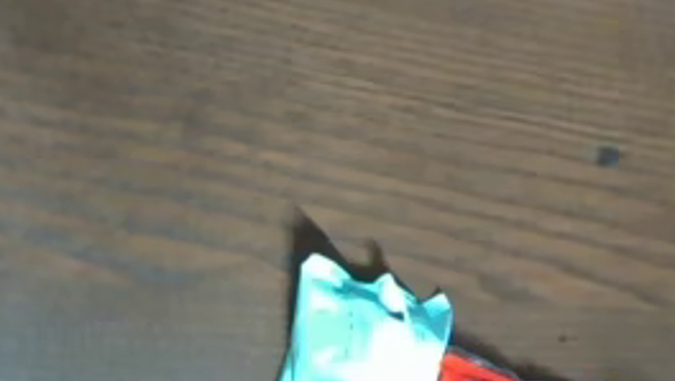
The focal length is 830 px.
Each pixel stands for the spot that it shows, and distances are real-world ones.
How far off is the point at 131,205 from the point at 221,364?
0.08 metres

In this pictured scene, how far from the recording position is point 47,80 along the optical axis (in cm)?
34.2

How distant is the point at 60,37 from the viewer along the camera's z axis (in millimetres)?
344

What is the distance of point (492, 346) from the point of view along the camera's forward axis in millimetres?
409

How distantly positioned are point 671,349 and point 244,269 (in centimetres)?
23.2

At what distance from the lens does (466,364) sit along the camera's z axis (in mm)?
381

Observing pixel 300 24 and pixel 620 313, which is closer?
pixel 300 24

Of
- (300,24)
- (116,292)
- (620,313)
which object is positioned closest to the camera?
(116,292)

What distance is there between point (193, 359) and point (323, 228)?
0.266 feet

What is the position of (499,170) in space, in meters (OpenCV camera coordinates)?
(0.080, -0.011, 0.416)

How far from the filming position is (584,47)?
1.440 feet

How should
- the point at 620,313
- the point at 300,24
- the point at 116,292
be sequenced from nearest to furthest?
the point at 116,292 < the point at 300,24 < the point at 620,313

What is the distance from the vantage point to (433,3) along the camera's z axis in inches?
16.09

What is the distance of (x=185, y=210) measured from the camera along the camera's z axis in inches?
14.17

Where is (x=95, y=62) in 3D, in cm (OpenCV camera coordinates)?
(-10.4, -5.5, 35.0)

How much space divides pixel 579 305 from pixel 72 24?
0.915 ft

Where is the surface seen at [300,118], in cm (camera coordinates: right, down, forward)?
(-1.8, -3.3, 38.1)

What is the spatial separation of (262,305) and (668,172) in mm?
234

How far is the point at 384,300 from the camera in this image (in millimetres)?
366

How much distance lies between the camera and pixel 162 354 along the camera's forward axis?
0.35 m

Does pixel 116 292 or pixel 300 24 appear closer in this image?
pixel 116 292

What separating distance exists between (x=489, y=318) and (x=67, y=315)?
0.643ft
